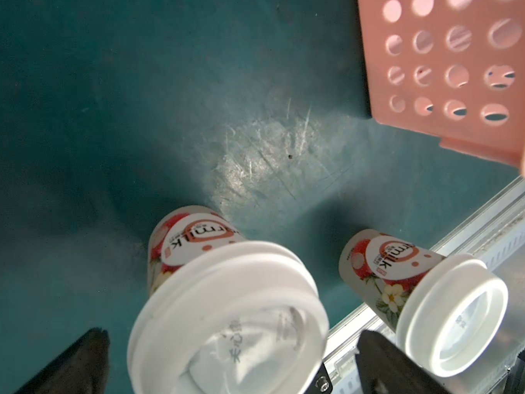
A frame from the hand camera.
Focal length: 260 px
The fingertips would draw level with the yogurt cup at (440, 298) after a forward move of 38 millimeters.
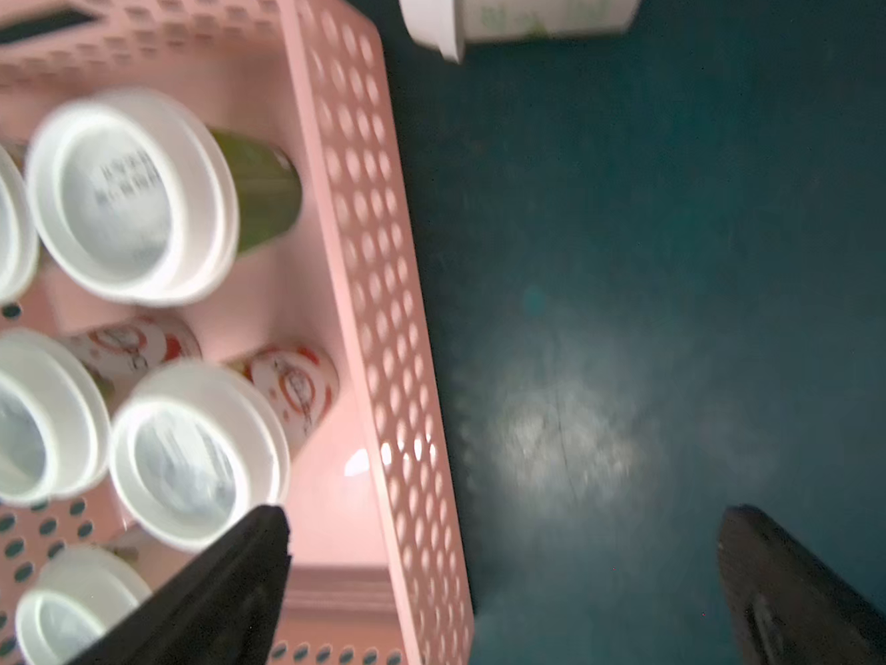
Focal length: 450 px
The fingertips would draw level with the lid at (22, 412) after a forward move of 86 millimeters.
